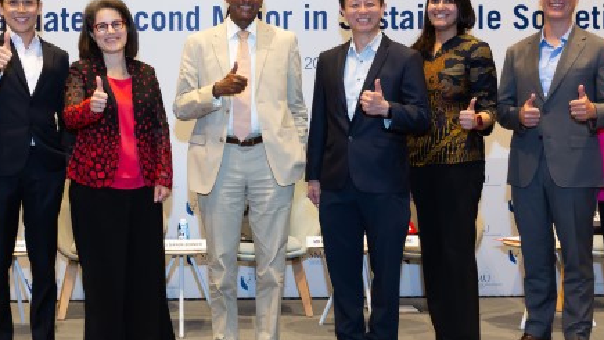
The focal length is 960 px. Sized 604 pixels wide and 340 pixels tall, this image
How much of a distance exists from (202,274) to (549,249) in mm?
2769

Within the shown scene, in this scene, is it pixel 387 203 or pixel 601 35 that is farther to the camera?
pixel 601 35

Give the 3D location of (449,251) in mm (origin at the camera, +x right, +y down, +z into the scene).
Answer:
(662, 367, 4357)

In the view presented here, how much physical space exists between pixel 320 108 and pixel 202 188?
25.2 inches

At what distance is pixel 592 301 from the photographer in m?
4.48

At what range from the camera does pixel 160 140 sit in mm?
4183

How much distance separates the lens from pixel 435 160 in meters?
4.29

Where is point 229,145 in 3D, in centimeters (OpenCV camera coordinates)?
(-31, -11, 415)

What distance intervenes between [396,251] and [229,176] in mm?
814

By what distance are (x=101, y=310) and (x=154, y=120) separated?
0.86 m

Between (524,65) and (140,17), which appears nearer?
(524,65)

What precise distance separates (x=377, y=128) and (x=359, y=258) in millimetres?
599

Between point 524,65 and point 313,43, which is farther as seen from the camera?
point 313,43

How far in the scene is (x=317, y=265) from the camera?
662cm

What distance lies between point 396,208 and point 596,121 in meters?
0.95

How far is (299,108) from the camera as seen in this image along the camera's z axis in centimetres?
429

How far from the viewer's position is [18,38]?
4128mm

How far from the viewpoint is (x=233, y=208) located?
4.18 m

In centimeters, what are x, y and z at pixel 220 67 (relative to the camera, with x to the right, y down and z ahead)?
(-35, -44, 412)

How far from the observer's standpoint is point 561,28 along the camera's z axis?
442 centimetres

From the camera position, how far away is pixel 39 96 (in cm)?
409
